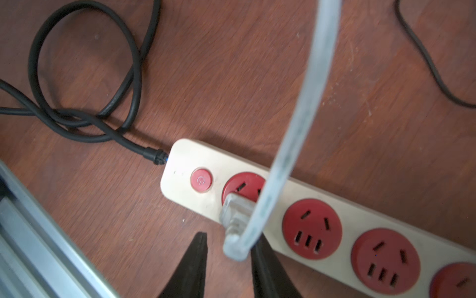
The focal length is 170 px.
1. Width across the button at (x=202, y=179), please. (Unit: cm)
1.7 centimeters
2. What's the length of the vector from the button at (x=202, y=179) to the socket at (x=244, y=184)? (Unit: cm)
3.1 centimeters
